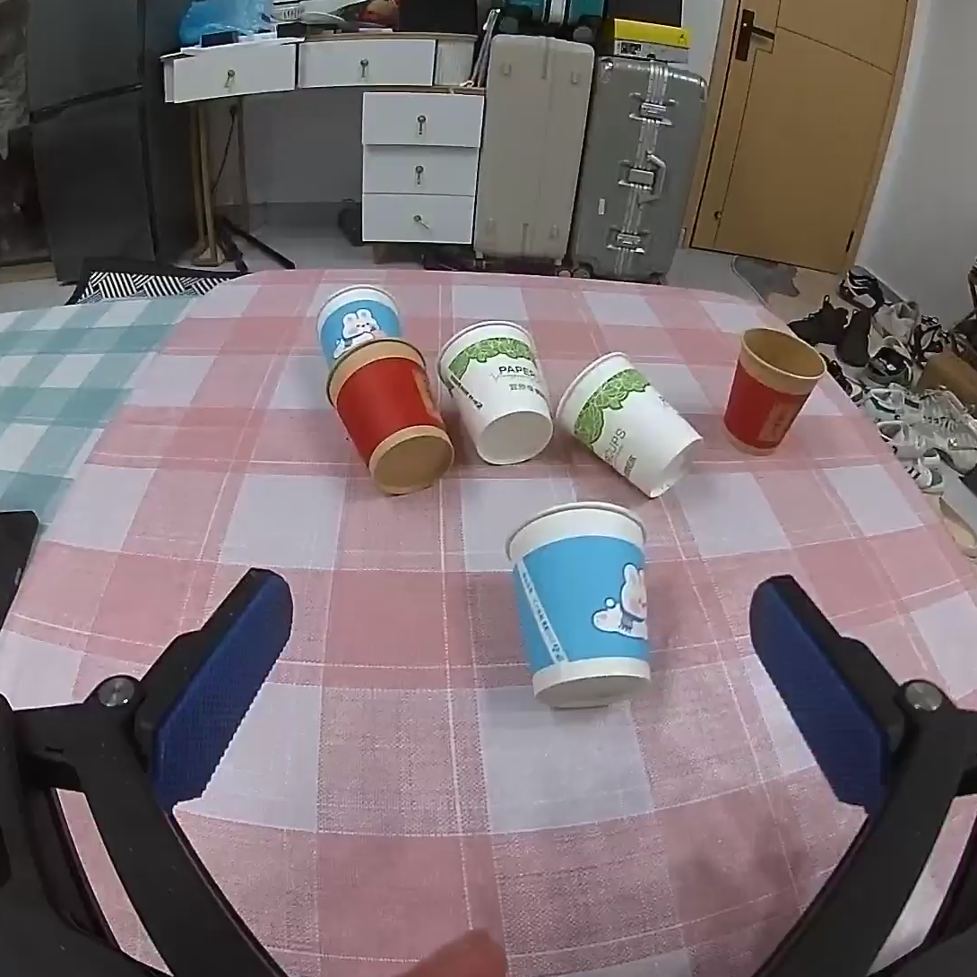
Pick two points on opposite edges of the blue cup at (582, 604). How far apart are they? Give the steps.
Real size ≈ 6.2 cm
Edge pixels: (517, 608), (646, 601)
Size in pixels = √((646 − 517)² + (608 − 601)²) = 129 px
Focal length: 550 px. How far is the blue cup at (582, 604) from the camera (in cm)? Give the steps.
Distance = focal length × real size / size in pixels = 550 × 6.2 / 129 = 26.4 cm
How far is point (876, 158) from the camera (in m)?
2.088
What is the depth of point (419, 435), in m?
0.331
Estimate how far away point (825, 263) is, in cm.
242.7
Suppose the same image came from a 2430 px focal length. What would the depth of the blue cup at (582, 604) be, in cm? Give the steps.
Distance = focal length × real size / size in pixels = 2430 × 6.2 / 129 = 116.8 cm
